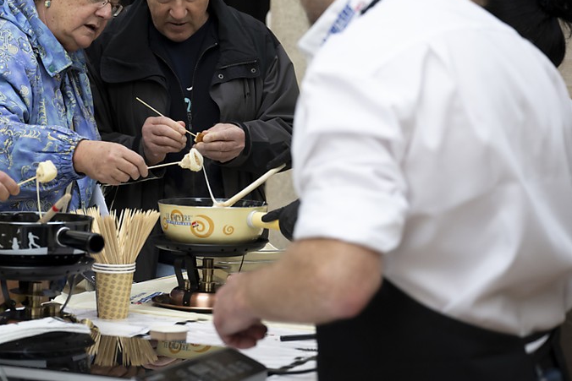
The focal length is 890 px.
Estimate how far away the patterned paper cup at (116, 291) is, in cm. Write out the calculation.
Edges: (113, 264), (113, 320)
Physical size across the view ≈ 13.0 cm
Size in the image = 320 − 264 = 56 px
Depth = focal length × physical size / size in the image = 890 × 13.0 / 56 = 206.6 cm
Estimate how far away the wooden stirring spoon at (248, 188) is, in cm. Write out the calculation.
Edges: (213, 204), (284, 166)
Physical size across the view ≈ 22.2 cm
Size in the image = √((284 − 213)² + (204 − 166)²) = 81 px
Depth = focal length × physical size / size in the image = 890 × 22.2 / 81 = 243.9 cm
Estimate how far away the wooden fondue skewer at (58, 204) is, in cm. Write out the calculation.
Edges: (72, 185), (39, 222)
Physical size across the view ≈ 10.5 cm
Size in the image = √((72 − 39)² + (222 − 185)²) = 50 px
Depth = focal length × physical size / size in the image = 890 × 10.5 / 50 = 186.9 cm
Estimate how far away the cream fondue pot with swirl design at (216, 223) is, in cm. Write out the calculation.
Edges: (159, 223), (273, 224)
Physical size across the view ≈ 28.6 cm
Size in the image = √((273 − 159)² + (224 − 223)²) = 114 px
Depth = focal length × physical size / size in the image = 890 × 28.6 / 114 = 223.3 cm
